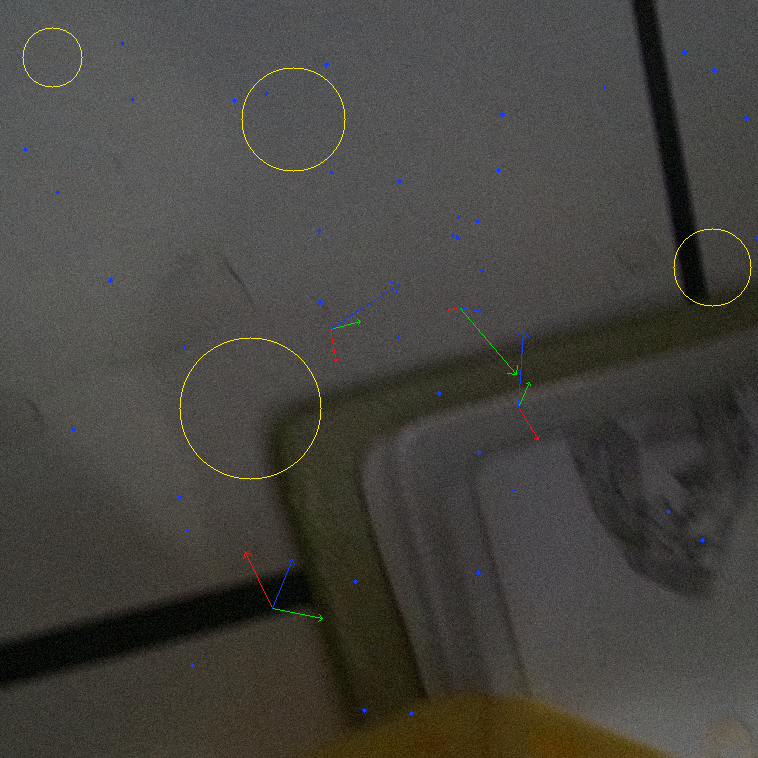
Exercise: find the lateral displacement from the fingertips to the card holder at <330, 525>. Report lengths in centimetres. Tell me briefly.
Should be 1.5 cm left.
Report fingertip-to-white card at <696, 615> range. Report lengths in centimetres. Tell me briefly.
approx 2.9 cm
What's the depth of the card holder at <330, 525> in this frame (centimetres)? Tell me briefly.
That's 9.4 cm.
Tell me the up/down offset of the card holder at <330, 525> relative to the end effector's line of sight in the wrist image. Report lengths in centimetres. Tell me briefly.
Target offset 2.0 cm up.
